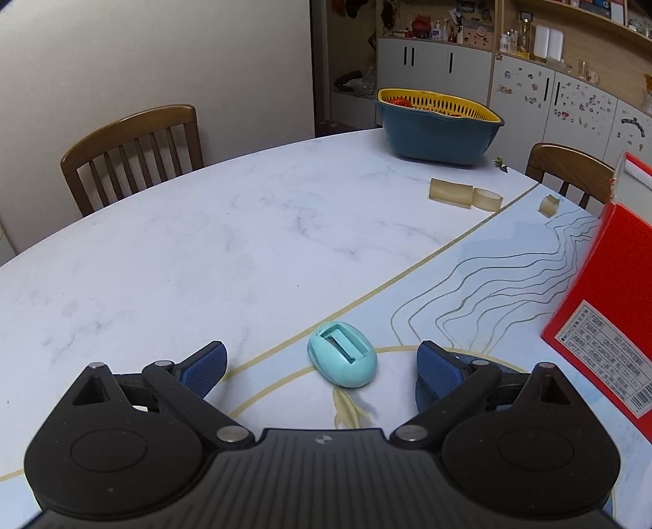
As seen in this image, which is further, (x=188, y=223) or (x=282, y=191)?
(x=282, y=191)

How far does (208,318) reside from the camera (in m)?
0.192

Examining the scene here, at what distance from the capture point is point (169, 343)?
0.176 meters

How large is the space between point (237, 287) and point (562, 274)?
0.912ft

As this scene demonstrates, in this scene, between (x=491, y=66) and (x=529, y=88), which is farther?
(x=491, y=66)

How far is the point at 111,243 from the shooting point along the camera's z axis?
0.260m

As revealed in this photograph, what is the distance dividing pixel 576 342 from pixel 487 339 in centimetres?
6.6

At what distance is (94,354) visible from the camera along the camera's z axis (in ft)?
0.543

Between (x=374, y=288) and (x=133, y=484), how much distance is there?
0.618 feet

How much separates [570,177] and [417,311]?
568 mm

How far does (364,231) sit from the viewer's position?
25.9 centimetres

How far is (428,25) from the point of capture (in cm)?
177.6

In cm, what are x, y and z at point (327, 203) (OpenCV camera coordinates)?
(0.5, -6.6, 29.4)

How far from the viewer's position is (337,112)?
2.752 m

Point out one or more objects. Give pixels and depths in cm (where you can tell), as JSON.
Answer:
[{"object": "teal egg-shaped holder", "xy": [342, 360], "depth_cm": 14.6}, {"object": "yellow insert", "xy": [446, 103], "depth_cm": 41.7}, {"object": "red box", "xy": [607, 309]}]

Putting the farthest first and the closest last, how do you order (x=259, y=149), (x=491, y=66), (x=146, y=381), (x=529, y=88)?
1. (x=491, y=66)
2. (x=529, y=88)
3. (x=259, y=149)
4. (x=146, y=381)

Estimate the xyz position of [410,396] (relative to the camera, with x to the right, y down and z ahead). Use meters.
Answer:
(0.047, 0.067, 0.150)

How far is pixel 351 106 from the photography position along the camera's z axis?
2546mm
